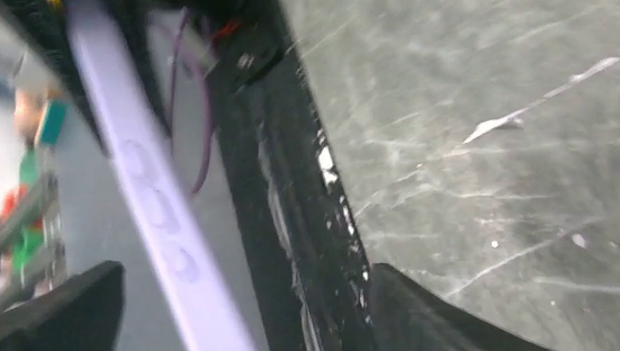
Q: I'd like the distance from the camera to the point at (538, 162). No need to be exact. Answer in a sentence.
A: From the lens, the point at (538, 162) is about 30 cm away.
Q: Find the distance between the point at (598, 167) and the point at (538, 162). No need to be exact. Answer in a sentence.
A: The distance separating the point at (598, 167) and the point at (538, 162) is roughly 3 cm.
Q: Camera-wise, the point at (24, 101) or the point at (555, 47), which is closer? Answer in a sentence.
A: Comparing how far the point at (24, 101) and the point at (555, 47) are from the camera, the nearer is the point at (555, 47).
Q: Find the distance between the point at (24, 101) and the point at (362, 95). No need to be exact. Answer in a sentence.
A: The distance from the point at (24, 101) to the point at (362, 95) is 69 cm.
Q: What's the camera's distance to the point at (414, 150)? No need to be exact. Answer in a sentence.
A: In this image, the depth of the point at (414, 150) is roughly 36 cm.
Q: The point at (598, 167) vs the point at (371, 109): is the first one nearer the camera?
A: yes
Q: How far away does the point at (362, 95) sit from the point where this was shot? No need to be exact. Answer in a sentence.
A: The image puts the point at (362, 95) at a depth of 39 cm.
